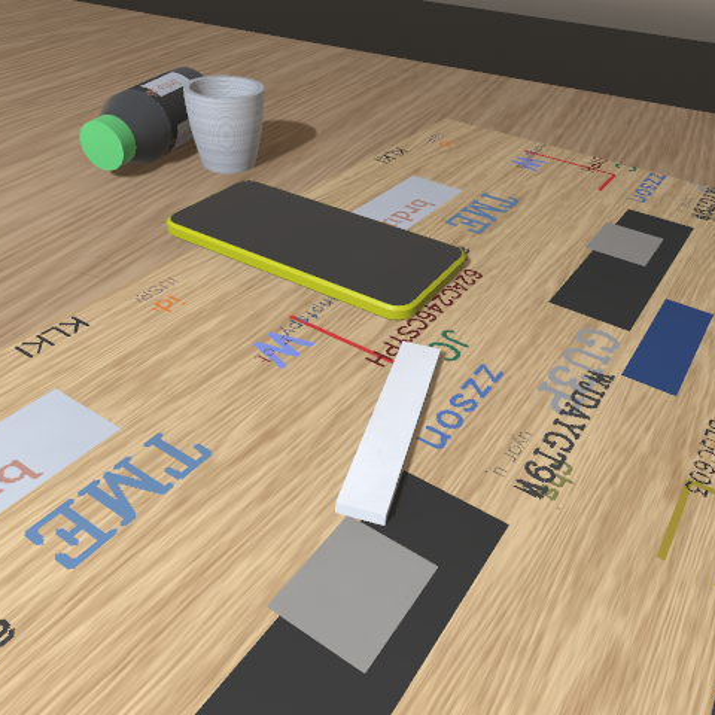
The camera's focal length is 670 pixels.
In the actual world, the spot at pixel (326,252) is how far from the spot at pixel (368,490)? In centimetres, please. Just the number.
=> 15.7
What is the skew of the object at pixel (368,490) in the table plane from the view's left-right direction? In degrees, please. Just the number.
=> 74
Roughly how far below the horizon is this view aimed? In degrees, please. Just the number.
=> 38
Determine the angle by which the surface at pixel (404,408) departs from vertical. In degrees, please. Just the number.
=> 90
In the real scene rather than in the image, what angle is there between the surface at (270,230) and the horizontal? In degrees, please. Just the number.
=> 0
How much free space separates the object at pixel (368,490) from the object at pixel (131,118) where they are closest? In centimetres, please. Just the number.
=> 22.6
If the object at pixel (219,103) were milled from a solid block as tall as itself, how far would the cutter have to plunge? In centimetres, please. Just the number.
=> 4.7
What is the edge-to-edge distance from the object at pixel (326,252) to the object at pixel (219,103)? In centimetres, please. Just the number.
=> 2.9
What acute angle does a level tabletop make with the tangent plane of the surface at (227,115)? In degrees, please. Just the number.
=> 86
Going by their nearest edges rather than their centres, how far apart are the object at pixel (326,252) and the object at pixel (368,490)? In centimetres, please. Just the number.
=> 2.1
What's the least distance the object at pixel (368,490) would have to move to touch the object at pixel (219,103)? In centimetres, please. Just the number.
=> 20.6
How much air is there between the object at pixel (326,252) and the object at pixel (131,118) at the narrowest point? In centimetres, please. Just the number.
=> 6.1
